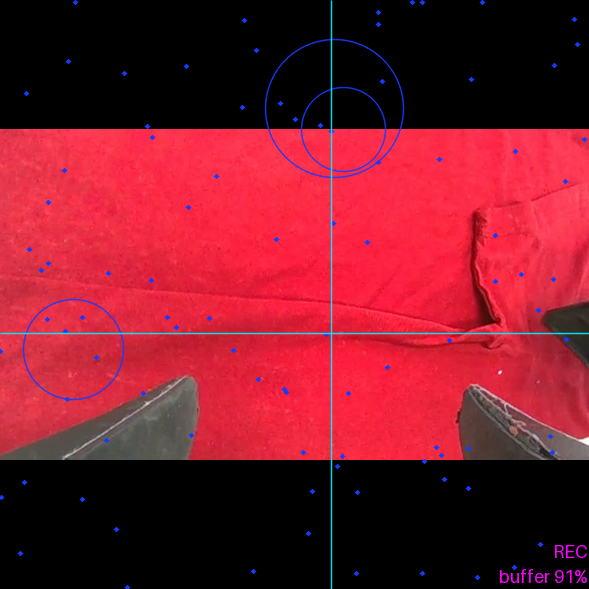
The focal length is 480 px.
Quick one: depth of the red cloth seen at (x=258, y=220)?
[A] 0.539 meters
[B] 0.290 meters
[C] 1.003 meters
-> [B] 0.290 meters
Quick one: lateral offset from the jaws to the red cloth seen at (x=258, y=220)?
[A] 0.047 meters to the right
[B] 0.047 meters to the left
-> [B] 0.047 meters to the left
